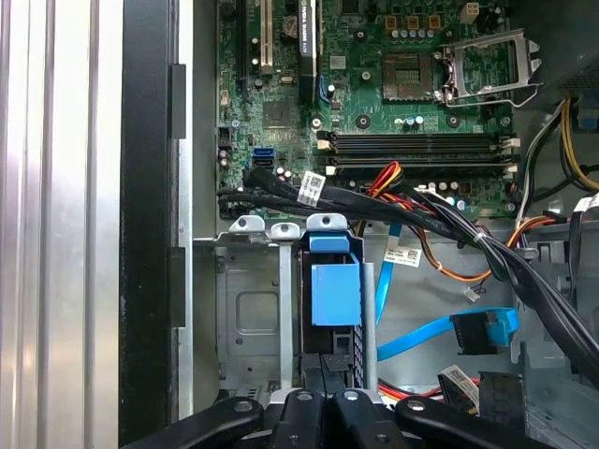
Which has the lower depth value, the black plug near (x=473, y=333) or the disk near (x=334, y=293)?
the black plug

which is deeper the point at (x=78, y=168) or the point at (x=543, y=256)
the point at (x=78, y=168)

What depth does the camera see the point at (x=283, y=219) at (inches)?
11.9 inches

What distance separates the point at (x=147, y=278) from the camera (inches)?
5.7 inches

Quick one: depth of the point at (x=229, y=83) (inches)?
12.1 inches

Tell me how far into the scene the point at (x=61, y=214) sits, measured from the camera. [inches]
12.7 inches

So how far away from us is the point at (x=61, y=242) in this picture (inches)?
12.7 inches

